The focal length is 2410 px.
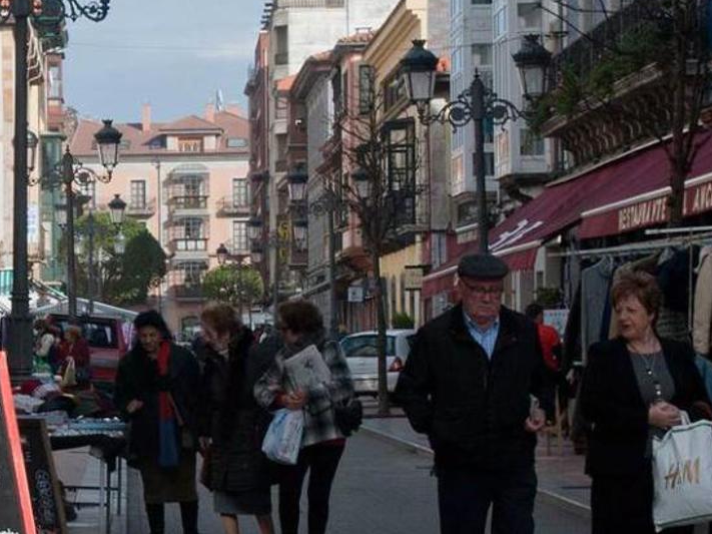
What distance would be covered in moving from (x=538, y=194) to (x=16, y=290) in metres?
30.0

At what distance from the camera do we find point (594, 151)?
4172 centimetres

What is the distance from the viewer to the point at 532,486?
11094 millimetres

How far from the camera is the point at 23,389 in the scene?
20.6 metres

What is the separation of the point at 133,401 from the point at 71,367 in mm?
19330

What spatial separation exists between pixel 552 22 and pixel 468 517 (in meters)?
37.0

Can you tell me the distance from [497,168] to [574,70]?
17.7 meters

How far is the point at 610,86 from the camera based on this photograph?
112 ft

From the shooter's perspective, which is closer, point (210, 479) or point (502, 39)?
point (210, 479)

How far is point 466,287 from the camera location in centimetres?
1108

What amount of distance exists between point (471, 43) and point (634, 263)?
141 feet

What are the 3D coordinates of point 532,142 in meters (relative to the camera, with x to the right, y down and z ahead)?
(3.77, -2.66, 51.45)

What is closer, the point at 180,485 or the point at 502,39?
the point at 180,485

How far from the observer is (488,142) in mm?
62434

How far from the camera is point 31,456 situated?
13.7 meters

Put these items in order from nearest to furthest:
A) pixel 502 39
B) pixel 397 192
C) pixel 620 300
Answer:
pixel 620 300, pixel 502 39, pixel 397 192

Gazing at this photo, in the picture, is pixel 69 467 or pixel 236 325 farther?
pixel 69 467

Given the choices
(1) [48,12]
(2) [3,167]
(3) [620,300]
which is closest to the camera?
(3) [620,300]

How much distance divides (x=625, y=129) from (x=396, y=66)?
129 ft

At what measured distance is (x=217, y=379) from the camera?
1441cm

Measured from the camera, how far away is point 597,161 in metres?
40.4

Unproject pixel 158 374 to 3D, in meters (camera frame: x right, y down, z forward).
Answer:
(-1.27, 0.69, 15.50)

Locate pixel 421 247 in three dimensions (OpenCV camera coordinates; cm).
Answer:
(199, -58, 7379)
